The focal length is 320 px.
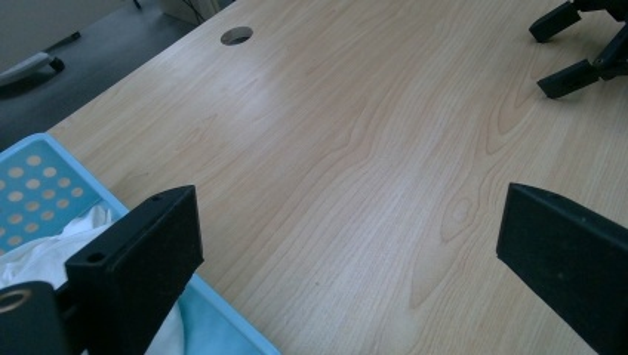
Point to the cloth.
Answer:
[30, 259]

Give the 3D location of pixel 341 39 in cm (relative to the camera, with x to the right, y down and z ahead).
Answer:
(3.6, -18.3, 42.4)

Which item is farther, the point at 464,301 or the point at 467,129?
the point at 467,129

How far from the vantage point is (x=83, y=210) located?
31.1 cm

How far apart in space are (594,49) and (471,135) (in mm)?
184

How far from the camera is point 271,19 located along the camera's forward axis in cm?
48.2

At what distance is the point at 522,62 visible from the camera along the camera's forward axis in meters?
0.346

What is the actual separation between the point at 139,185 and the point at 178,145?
2.27 inches

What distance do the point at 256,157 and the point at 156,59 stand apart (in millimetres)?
271

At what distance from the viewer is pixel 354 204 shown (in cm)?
27.4

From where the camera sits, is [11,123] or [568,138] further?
[11,123]

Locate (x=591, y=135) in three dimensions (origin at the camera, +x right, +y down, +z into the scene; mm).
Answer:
(243, -37, 280)

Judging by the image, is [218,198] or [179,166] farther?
[179,166]

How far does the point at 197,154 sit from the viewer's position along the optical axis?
339 millimetres

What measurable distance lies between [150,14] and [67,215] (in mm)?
2036

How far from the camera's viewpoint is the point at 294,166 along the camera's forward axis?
0.309m

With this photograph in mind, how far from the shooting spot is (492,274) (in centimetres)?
22.4

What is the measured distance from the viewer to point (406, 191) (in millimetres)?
274
